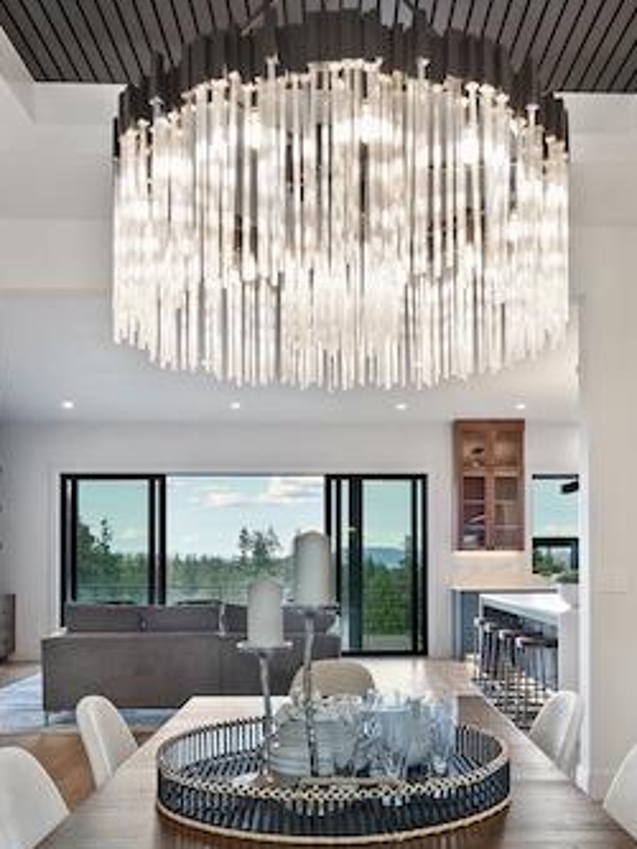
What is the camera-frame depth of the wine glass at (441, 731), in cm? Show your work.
Edge pixels: (442, 696), (444, 775)
Actual size across the view ≈ 16.6 cm
Apparent size = √((444 - 442)² + (775 - 696)²) = 79 px
Focal length ≈ 970 px
Depth = focal length · actual size / apparent size = 970 · 16.6 / 79 = 203.8 cm
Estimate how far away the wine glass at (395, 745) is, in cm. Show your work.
Edge pixels: (392, 701), (392, 778)
Actual size across the view ≈ 15.0 cm
Apparent size = 778 - 701 = 77 px
Depth = focal length · actual size / apparent size = 970 · 15.0 / 77 = 189.0 cm
